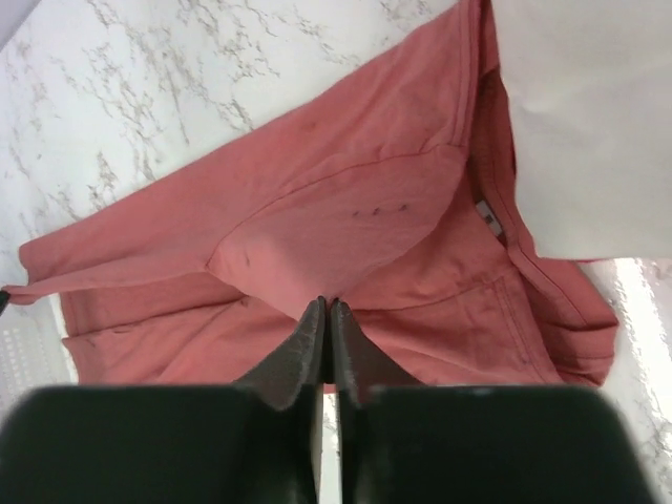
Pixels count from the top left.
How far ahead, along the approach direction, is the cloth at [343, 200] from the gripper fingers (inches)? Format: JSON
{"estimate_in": 5.8}
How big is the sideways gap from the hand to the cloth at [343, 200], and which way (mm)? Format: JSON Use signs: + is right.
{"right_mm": 10}
